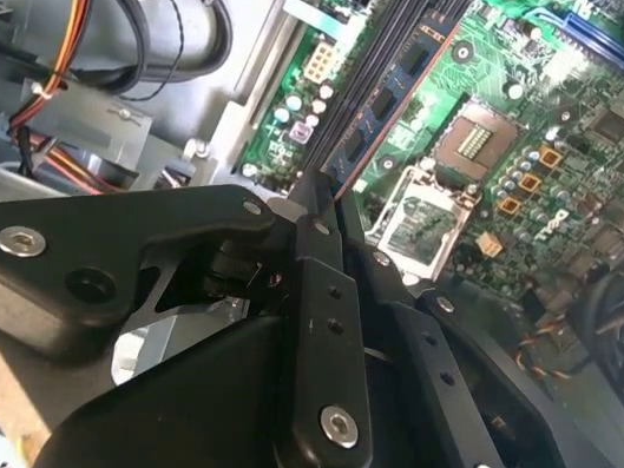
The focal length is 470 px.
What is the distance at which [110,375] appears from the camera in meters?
0.070

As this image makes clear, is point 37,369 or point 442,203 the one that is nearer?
point 37,369

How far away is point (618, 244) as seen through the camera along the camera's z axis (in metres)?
0.308

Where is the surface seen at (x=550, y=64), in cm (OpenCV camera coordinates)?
(13.1, -9.3, 25.2)

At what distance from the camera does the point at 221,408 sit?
0.067m

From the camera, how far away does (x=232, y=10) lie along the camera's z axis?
247 millimetres

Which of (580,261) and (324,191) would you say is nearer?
(324,191)

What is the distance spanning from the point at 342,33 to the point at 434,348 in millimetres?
180

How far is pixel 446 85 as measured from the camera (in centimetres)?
25.8

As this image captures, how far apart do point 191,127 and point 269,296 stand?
20.2cm

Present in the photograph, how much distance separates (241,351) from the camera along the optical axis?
0.078 m

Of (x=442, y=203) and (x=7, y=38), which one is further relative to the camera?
(x=442, y=203)

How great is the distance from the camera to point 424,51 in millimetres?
140

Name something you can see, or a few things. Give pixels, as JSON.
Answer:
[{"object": "ram", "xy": [396, 86]}]

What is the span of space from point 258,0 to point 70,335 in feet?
0.750

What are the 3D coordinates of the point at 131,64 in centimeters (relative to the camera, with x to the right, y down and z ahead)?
(-10.1, -9.5, 25.6)

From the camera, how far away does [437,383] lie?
78 mm

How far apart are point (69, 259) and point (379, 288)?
66 millimetres
